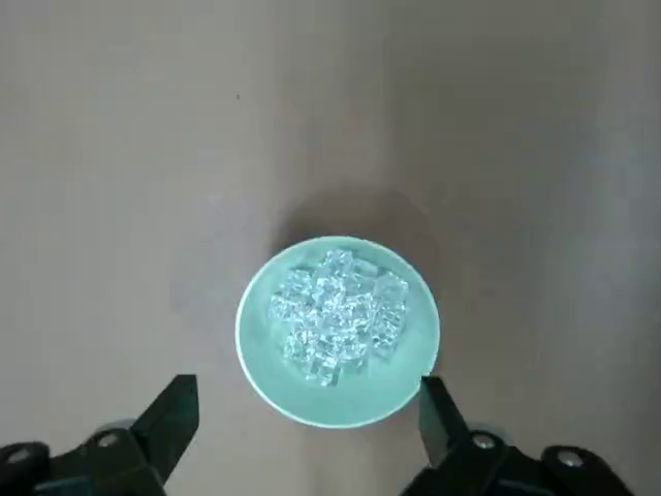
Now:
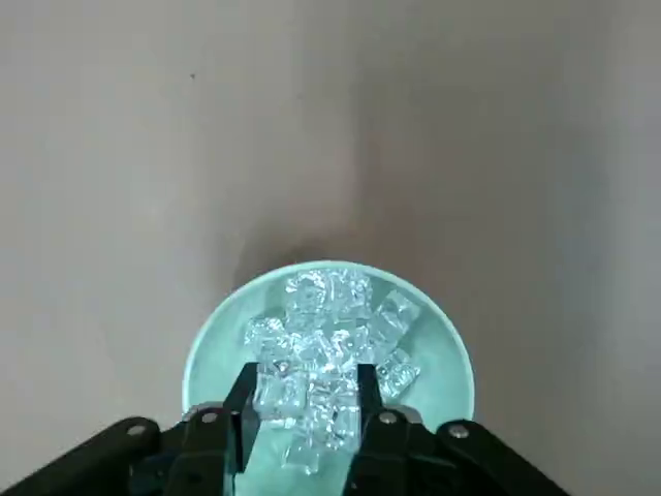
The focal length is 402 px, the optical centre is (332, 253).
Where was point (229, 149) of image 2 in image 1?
[264, 152]
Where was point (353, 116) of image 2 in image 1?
[357, 127]
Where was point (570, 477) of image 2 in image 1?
[521, 406]
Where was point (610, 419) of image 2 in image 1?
[553, 360]
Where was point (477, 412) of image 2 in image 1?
[450, 354]
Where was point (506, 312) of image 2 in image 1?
[472, 277]
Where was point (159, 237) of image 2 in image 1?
[210, 217]
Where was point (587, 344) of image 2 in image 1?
[534, 302]
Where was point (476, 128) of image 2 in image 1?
[449, 137]
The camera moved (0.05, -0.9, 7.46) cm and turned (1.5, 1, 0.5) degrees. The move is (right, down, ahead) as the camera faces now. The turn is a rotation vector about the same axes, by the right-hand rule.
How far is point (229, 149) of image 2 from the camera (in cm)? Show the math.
Match in image 1: (264, 152)
Lens distortion: small
Without the rotation = (264, 152) rotated by (-1.5, -1, -0.5) degrees = (256, 163)
Parallax in x = 256 − 229 = 27 px
Pixels from centre = 256 − 332 = -76 px
Depth = (focal length × move right − pixels from centre × move ahead) / parallax = (402 × 0.05 − (-76) × 7.46) / 27 = (20.1 − (-566.96)) / 27 = 587.06 / 27 = 21.7 cm
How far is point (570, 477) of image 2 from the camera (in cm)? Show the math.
Match in image 1: (521, 406)
Lens distortion: small
Without the rotation = (521, 406) rotated by (-1.5, -1, -0.5) degrees = (516, 415)
Parallax in y = 415 − 477 = -62 px
Pixels from centre = 415 − 253 = 162 px
Depth = (focal length × move down − pixels from centre × move ahead) / parallax = (402 × (-0.9) − 162 × 7.46) / (-62) = (-361.8 − 1208.52) / (-62) = -1570.32 / (-62) = 25.3 cm
